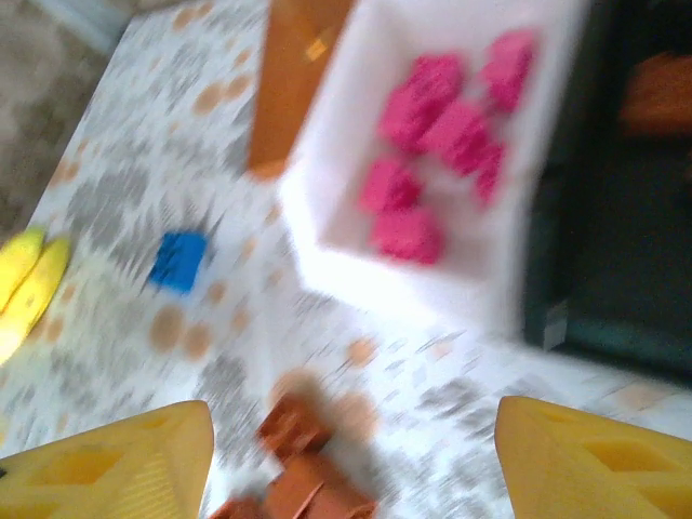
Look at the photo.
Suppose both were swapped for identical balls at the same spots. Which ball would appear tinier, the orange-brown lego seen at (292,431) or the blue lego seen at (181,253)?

the blue lego

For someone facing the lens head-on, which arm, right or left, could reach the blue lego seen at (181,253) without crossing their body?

right

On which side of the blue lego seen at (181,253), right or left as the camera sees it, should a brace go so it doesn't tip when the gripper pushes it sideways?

left

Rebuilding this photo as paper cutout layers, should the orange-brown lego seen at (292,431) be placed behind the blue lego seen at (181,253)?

no

